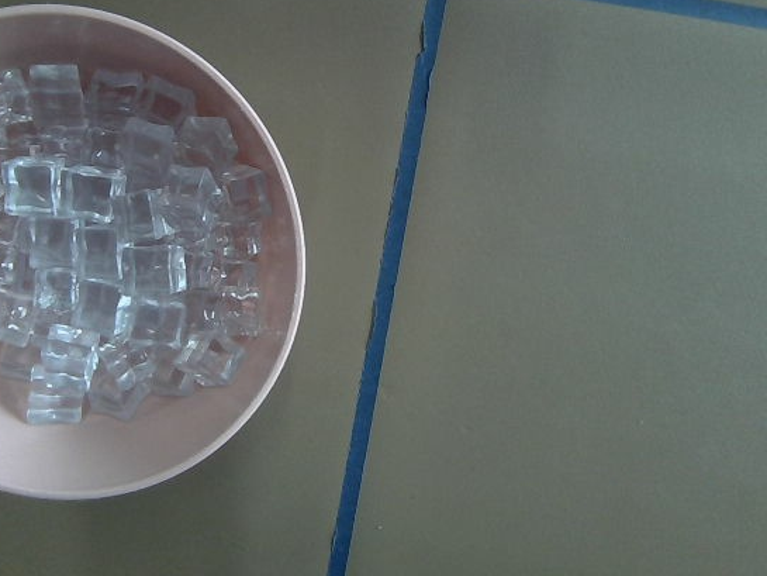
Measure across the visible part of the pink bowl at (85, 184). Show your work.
Real size ~ 20.0 cm
Endpoints: (85, 9), (85, 497)
Apparent size = 497 - 9 = 488 px
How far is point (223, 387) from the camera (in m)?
0.308
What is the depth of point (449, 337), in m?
0.360
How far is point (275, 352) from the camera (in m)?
0.275
